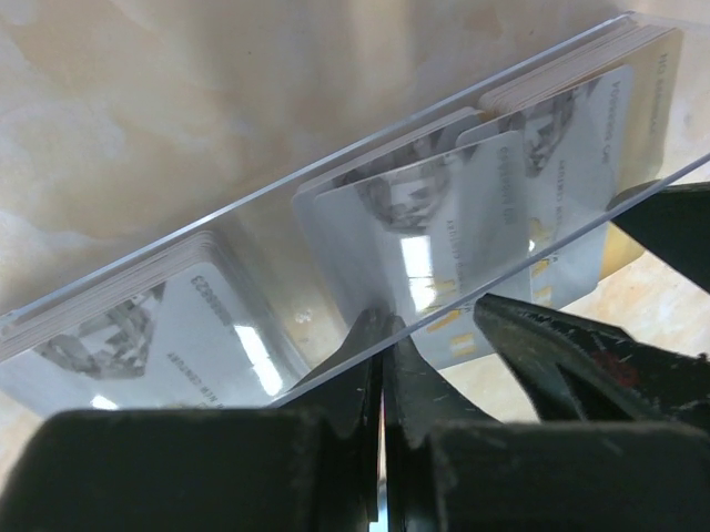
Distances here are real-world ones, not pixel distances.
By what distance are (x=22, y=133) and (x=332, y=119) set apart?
0.214 ft

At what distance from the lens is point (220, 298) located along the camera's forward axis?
11.9 centimetres

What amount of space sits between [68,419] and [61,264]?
0.095 m

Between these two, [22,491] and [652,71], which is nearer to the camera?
[22,491]

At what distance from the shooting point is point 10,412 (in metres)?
0.134

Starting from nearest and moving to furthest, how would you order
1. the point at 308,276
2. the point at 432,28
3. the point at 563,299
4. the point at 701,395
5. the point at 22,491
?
1. the point at 22,491
2. the point at 701,395
3. the point at 432,28
4. the point at 308,276
5. the point at 563,299

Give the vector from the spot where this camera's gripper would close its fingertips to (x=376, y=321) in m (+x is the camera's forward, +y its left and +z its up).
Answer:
(-0.015, 0.002, 0.004)

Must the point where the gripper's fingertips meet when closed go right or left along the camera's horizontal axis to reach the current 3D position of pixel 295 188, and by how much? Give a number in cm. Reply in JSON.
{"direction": "left", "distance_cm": 2.4}

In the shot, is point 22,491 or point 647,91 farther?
point 647,91

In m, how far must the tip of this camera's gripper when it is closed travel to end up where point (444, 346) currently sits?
0.028

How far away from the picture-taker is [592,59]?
125 millimetres

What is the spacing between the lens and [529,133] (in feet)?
0.403

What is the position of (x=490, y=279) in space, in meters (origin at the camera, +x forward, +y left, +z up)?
(0.148, -0.043, -0.004)

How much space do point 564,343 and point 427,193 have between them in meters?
0.050

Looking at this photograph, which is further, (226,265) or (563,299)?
(563,299)

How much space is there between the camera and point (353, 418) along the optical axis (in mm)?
72

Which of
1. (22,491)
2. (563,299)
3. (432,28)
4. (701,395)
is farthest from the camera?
(563,299)

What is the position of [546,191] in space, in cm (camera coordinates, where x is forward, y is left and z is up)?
(13.5, -5.5, 2.2)

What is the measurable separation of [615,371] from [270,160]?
0.294 ft

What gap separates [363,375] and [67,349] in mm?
69

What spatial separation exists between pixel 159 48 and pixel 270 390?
95 millimetres

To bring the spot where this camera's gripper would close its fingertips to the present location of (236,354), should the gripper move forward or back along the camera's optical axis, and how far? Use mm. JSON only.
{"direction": "back", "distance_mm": 18}

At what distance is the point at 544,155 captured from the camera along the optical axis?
12.8 cm

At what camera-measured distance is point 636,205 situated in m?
0.143

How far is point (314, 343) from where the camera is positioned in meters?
0.163

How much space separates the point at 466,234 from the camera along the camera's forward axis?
0.135m

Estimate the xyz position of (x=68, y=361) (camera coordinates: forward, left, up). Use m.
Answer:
(0.113, 0.066, -0.022)
